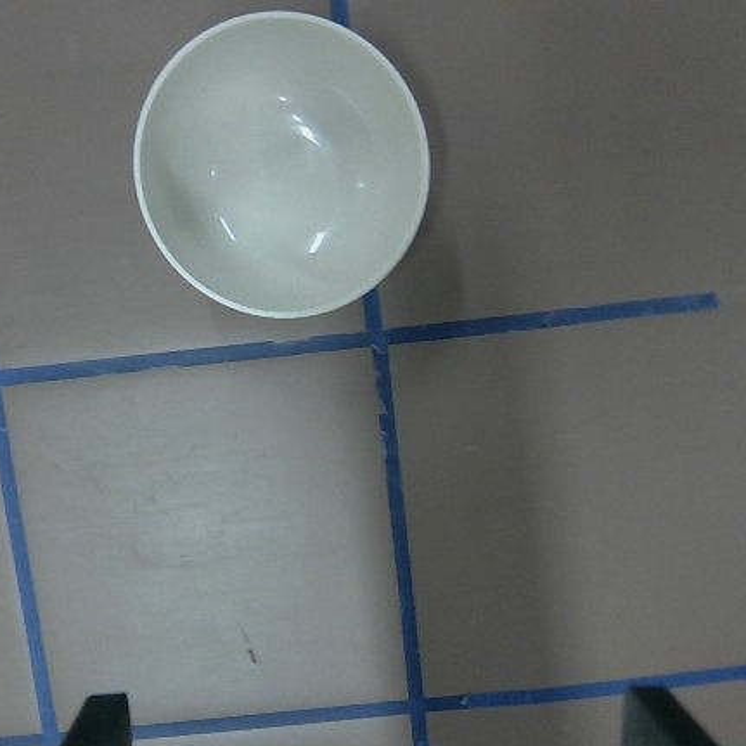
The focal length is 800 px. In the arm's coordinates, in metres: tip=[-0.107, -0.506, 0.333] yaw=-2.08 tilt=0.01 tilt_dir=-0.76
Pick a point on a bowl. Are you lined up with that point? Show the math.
Bowl: at (282, 163)
Going straight down, the gripper lands at: (331, 456)
Error right in the image: about -0.026 m
Error up in the image: about 0.177 m
Image right, in the arm's axes = (cos(yaw), sin(yaw)) = (cos(-2.08), sin(-2.08)) = (-0.487, -0.873)
Image up, in the arm's axes = (-sin(yaw), cos(yaw)) = (0.873, -0.487)
Move = error right * image right + error up * image up = -0.026 * (-0.487, -0.873) + 0.177 * (0.873, -0.487) = (0.167, -0.064) m
Goal = tip + move = (-0.107, -0.506) + (0.167, -0.064) = (0.060, -0.570) m
Length of the move = sqrt(0.167^2 + (-0.064)^2) = 0.179 m
Lined up (within 0.02 m)? 0.179 >= 0.02, so no
